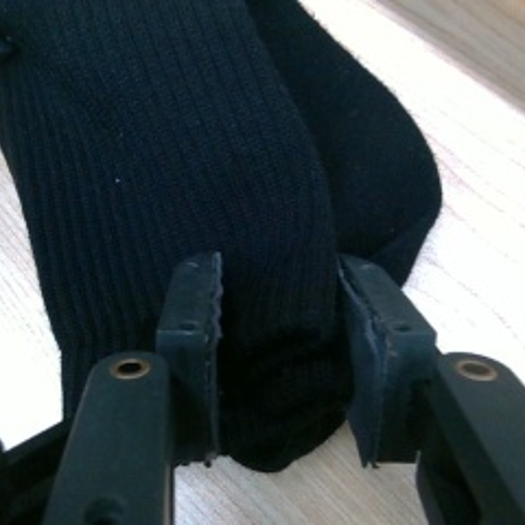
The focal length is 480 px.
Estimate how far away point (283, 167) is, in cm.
9.6
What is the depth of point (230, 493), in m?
0.113
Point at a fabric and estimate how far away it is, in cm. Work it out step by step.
Position in the image: (200, 136)
Endpoints: (31, 235), (423, 235)
Size in the image = 423 − 31 = 392 px
Actual size ≈ 8.8 cm
Depth = focal length × actual size ÷ size in the image = 480 × 8.8 ÷ 392 = 10.8 cm
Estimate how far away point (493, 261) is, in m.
0.114
